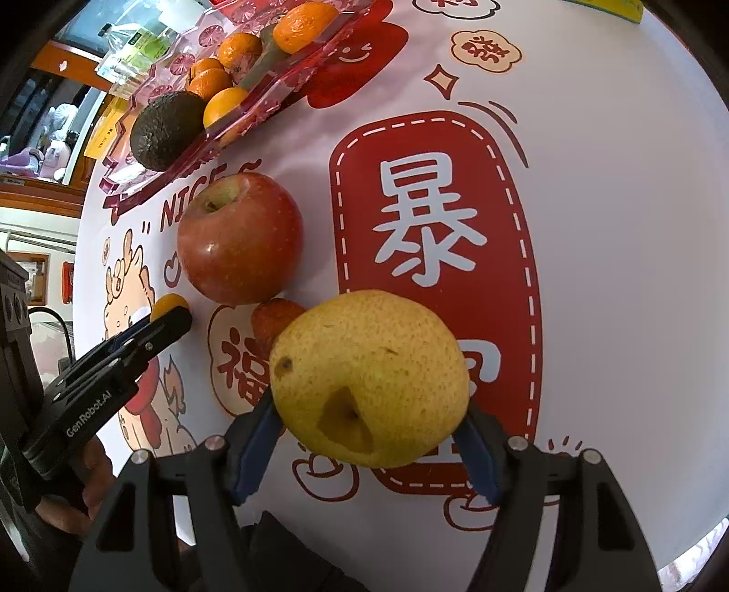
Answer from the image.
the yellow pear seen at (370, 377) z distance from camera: 3.2 inches
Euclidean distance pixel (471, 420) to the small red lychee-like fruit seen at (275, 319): 3.6 inches
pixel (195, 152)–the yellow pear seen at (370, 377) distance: 4.5 inches
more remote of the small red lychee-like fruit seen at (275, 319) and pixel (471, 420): the small red lychee-like fruit seen at (275, 319)
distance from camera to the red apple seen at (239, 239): 3.9 inches
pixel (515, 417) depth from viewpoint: 4.5 inches
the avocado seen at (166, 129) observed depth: 4.0 inches
